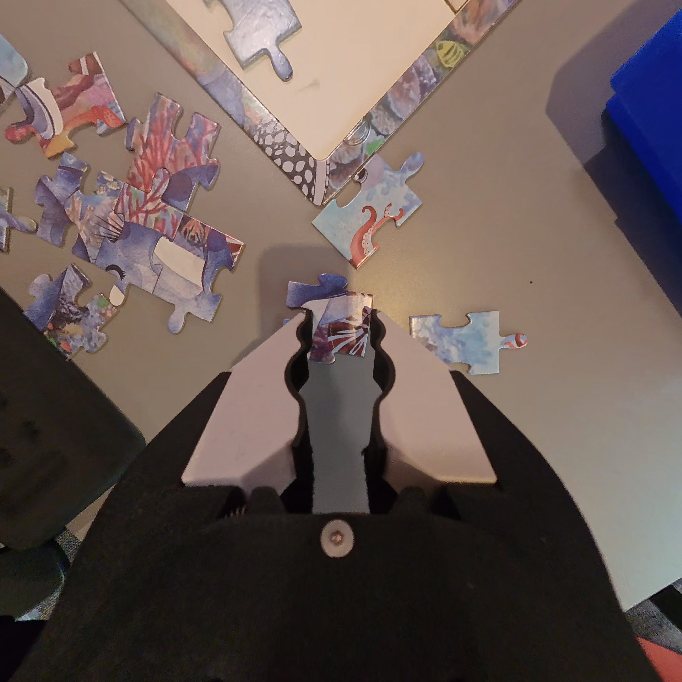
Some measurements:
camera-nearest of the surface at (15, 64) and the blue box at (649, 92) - The blue box at (649, 92).
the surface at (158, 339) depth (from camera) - 16 centimeters.
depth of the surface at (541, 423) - 16 centimeters.
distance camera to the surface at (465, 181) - 14 centimeters.
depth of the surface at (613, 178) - 14 centimeters.
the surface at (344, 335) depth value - 16 centimeters.
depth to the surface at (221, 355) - 16 centimeters.
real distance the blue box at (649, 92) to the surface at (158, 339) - 24 centimeters.
